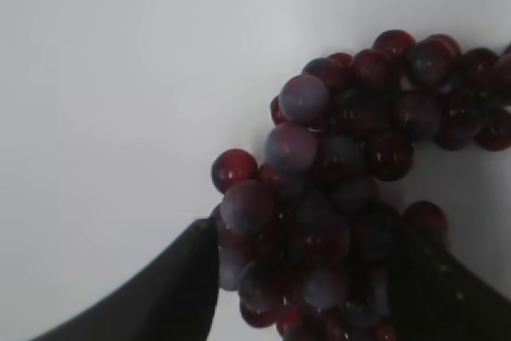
Input: How far forward must the end effector still travel before its fingertips come level with the grape @ 346,201 in mm?
Output: 32
Input: Which direction and how far sideways to align the fingertips with the grape @ 346,201 in mm?
Output: 15 right
